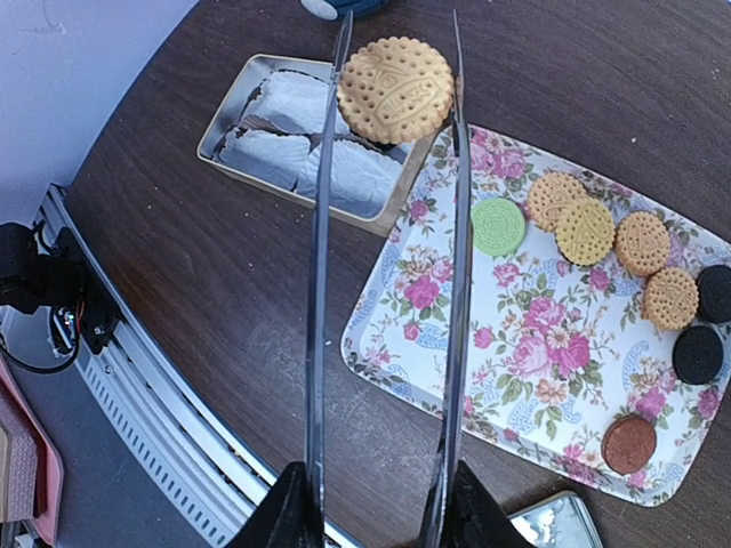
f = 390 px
From the camera's viewpoint, does the orange-yellow cookie at column 396, row 85 sit closer or farther than the black cookie at column 699, row 347?
Answer:
Closer
If the fingertips moved straight toward the light green cookie at column 498, row 222 and could travel 16cm, would they reach it? True or false?
Answer:
False
Which lateral direction in the image, right or left, should the flowery tray at column 567, row 359 be shifted to align with the gripper?
Answer:
Left
Should the orange-yellow cookie at column 396, row 85 go down or up in the frame in order to reach the flowery tray at column 567, row 359?
Answer:
Down
From the viewpoint of the camera, is the flowery tray at column 567, row 359 to the right or left of the black cookie at column 699, row 347?
Answer:
Left
Which side of the image would the orange-yellow cookie at column 396, row 85 move toward on its way to the black cookie at column 699, row 347, the left or the right?
Answer:
Right
Considering only the image's vertical axis, to reach the light green cookie at column 498, row 222, which way does the black cookie at column 699, row 347 need to move?
Answer:
Up
The orange-yellow cookie at column 396, row 85 is the target. Does the flowery tray at column 567, row 359 need to go farther from the camera or closer to it to reach it? Answer with one word.
Answer:
Closer
